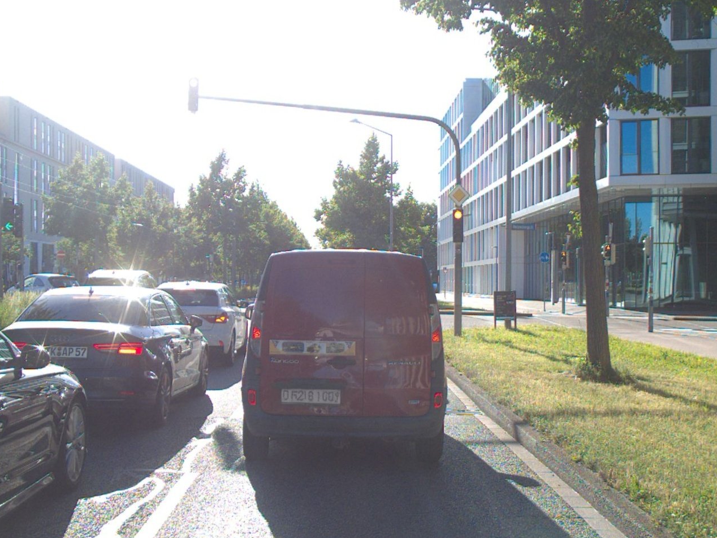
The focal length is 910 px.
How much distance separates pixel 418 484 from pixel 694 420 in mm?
3939

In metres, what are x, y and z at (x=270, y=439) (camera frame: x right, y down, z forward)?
(-0.75, 1.38, 7.70)

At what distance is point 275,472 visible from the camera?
7285mm

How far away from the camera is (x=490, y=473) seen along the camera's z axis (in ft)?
24.8

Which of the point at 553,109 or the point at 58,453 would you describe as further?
the point at 553,109

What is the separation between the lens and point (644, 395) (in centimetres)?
1154

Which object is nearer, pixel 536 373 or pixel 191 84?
pixel 536 373

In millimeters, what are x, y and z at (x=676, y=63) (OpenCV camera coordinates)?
(4820, -2969, 13869)

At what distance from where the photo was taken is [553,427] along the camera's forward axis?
8844 mm

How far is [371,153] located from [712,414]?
59.4 meters

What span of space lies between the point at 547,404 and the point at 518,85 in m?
5.74

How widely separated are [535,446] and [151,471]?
11.7 ft

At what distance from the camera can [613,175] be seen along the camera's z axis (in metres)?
49.5

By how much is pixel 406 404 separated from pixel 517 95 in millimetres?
8012

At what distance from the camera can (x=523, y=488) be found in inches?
277

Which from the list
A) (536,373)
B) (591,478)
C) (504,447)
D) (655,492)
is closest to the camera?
(655,492)

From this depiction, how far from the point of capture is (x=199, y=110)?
23.3 m

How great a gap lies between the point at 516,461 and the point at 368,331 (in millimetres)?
1863

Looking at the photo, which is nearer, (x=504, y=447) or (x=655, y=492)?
(x=655, y=492)

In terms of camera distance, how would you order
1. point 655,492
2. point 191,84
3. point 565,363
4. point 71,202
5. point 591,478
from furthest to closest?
point 71,202 > point 191,84 > point 565,363 > point 591,478 > point 655,492

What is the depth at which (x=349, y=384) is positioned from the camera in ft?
24.5

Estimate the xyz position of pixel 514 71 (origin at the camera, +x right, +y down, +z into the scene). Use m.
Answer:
(2.59, -3.12, 15.16)

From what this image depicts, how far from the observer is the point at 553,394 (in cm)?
1140
